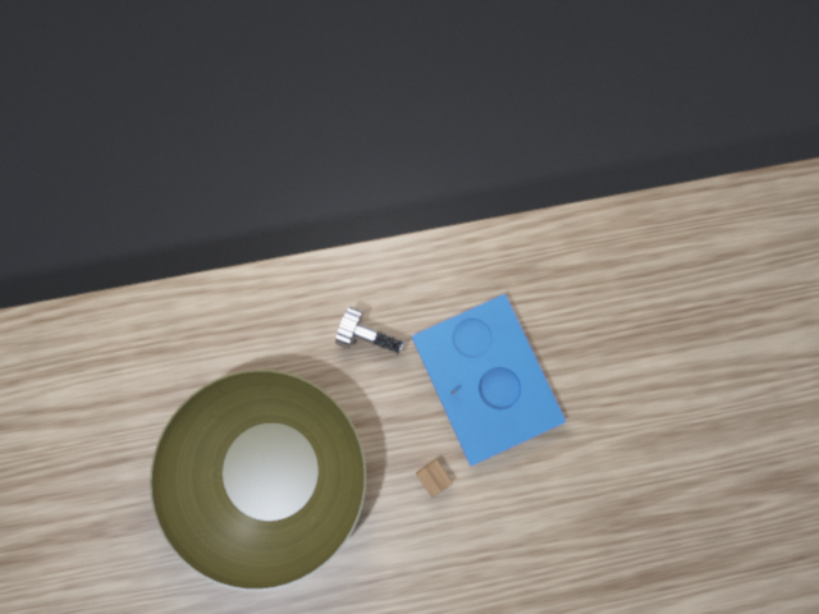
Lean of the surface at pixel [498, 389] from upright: 90°
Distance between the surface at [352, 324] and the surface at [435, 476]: 7.8 in
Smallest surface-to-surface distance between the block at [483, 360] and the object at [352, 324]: 0.4 in
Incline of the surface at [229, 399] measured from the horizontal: 45°
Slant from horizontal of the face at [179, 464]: 46°
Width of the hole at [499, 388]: 1.9 in
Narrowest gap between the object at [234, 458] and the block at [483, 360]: 4.2 in
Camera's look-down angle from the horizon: 82°
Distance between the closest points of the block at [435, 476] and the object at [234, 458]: 2.7 in
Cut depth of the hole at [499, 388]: 0.5 in
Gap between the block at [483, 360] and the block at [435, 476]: 1.1 in
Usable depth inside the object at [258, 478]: 2.5 in
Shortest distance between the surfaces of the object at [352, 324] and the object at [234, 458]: 2.3 in
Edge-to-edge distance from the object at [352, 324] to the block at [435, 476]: 5.0 in
